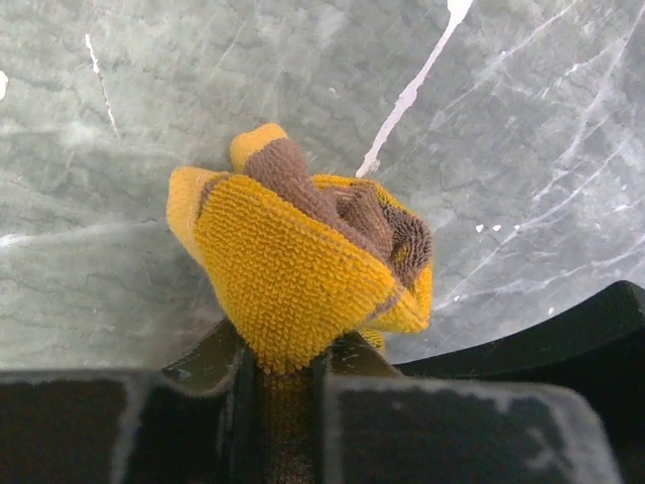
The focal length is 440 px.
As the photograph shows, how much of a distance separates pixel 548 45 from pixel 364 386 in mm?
177

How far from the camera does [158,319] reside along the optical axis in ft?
0.462

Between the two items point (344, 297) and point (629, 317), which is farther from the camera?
point (629, 317)

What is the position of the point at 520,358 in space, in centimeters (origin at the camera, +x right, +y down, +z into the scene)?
(6.6, 3.9, 14.5)

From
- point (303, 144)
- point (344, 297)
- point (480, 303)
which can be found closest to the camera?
point (344, 297)

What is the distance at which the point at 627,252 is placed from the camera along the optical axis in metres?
0.256

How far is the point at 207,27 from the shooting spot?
0.369 ft

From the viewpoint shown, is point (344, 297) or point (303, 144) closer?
point (344, 297)

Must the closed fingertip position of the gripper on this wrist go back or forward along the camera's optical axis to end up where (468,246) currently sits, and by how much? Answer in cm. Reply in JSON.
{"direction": "forward", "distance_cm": 4.3}

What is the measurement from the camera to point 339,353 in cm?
8.8

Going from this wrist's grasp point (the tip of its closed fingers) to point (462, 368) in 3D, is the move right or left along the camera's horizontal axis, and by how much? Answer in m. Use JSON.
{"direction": "right", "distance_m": 0.058}

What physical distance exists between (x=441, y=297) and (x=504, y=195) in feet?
0.173

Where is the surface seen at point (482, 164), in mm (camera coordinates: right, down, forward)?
(64, -31, 176)

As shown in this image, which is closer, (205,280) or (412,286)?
(412,286)

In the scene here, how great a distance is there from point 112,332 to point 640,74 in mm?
240

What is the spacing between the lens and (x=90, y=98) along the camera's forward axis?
4.23 inches

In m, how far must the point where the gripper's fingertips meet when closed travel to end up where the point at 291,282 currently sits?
0.054

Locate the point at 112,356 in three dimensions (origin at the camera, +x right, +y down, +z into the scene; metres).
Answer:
(-0.068, 0.037, 0.139)

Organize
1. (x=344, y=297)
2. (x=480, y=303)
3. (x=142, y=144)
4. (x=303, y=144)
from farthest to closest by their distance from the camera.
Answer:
(x=480, y=303)
(x=303, y=144)
(x=142, y=144)
(x=344, y=297)

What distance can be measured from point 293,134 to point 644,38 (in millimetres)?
164

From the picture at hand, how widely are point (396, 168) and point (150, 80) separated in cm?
8.6

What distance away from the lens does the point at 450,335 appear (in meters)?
0.214

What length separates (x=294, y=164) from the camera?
114 millimetres

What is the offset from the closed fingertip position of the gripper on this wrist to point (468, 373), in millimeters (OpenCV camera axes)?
(59, 27, 1)

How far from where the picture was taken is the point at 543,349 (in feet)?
0.465

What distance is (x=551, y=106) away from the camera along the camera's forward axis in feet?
0.587

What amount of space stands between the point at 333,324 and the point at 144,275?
0.225ft
